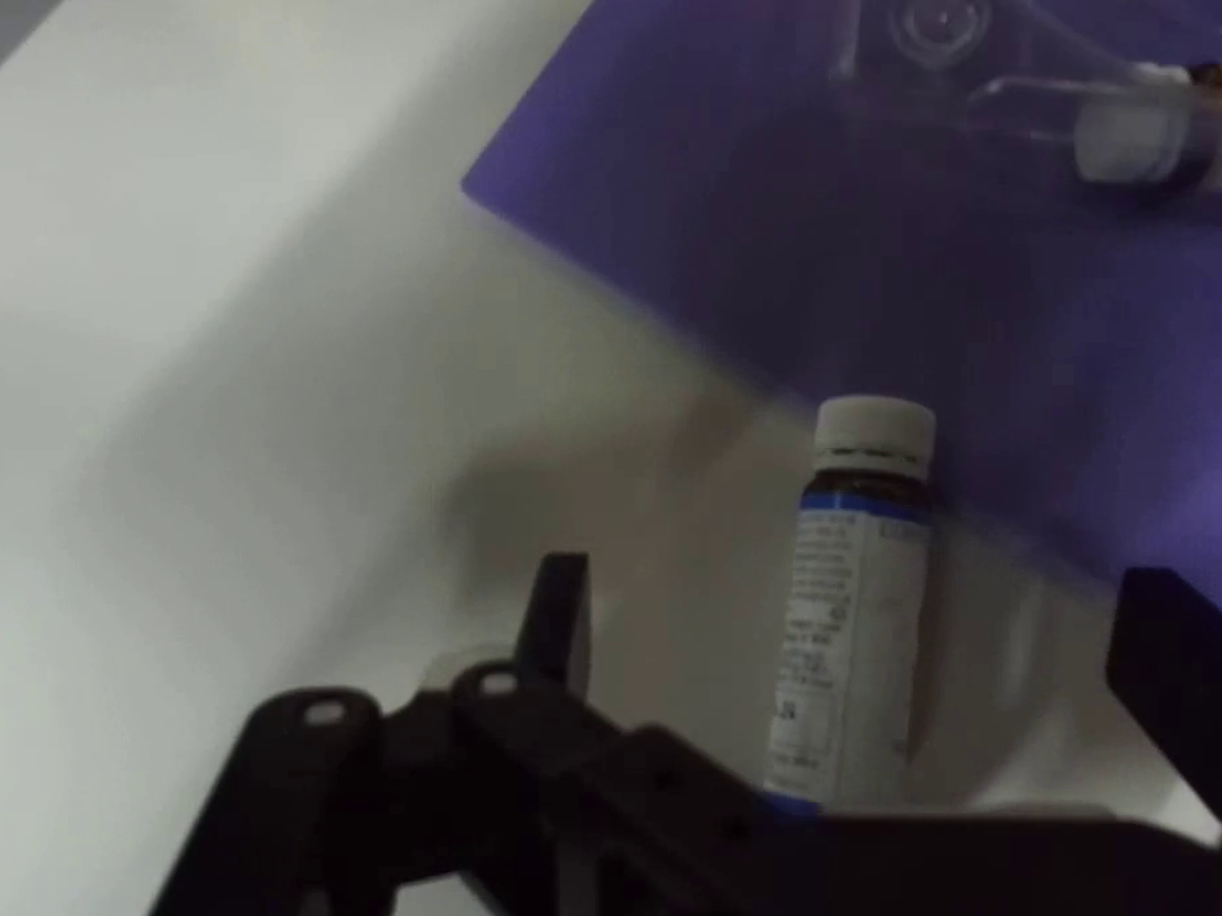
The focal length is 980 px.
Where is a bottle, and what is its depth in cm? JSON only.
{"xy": [846, 630], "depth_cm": 16.8}
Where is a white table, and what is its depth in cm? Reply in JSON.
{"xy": [79, 403], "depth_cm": 20.1}
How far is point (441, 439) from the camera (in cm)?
19.7
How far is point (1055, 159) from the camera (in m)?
0.204
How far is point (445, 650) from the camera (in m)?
0.190
